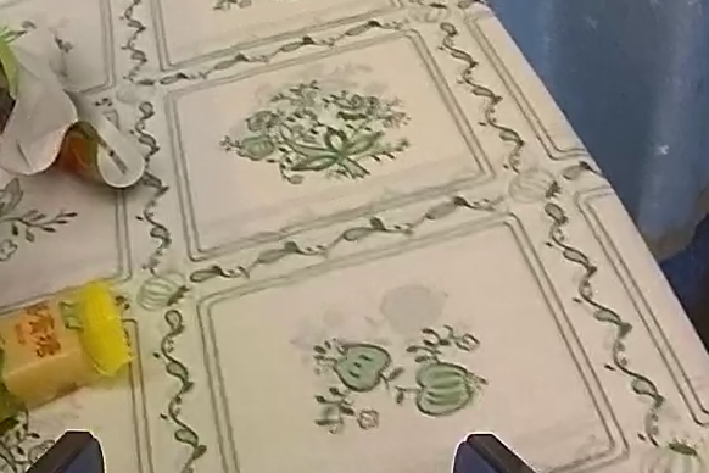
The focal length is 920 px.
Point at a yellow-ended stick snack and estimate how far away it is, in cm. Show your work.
Position in the image: (59, 345)
Opposite edges: (21, 308), (51, 399)
Size in pixels = √((51 − 21)² + (399 − 308)²) = 96 px
Real size ≈ 2.4 cm
Distance = focal length × real size / size in pixels = 920 × 2.4 / 96 = 23.0 cm
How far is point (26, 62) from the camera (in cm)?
28.1
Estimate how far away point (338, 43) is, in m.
0.297
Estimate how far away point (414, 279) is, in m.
0.225
